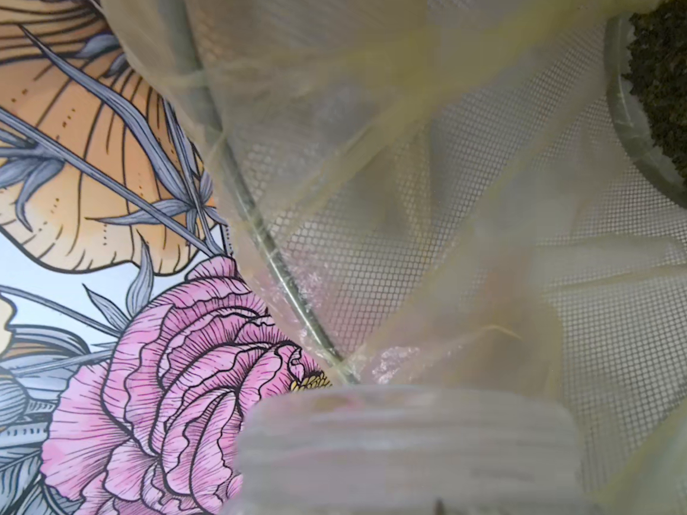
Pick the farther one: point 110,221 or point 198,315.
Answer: Point 198,315
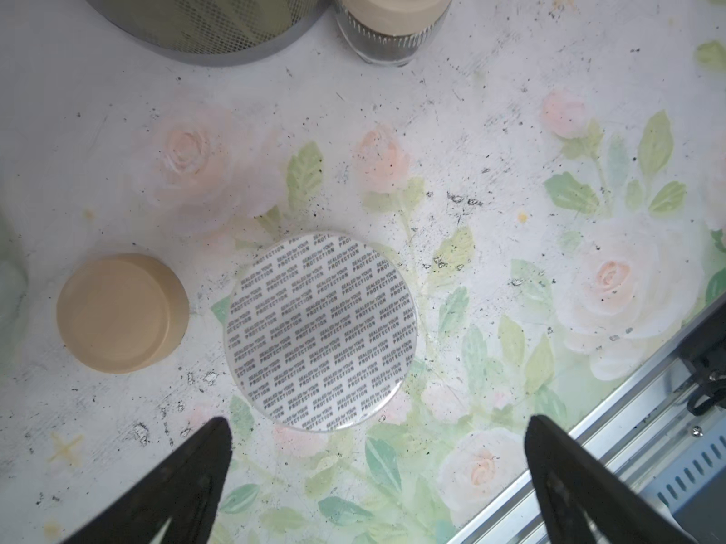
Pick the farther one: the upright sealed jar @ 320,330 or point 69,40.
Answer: Point 69,40
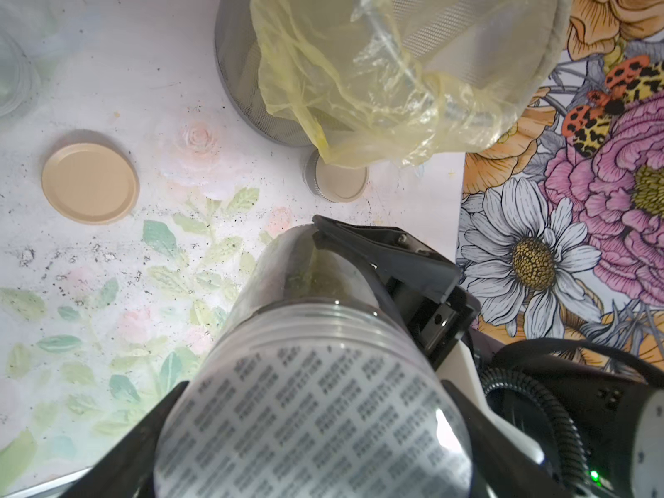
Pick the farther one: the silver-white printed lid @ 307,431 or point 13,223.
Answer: Point 13,223
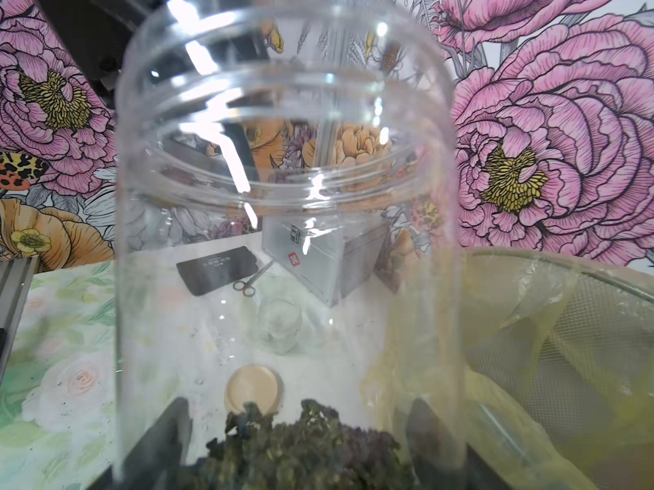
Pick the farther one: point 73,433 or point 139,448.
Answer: Point 73,433
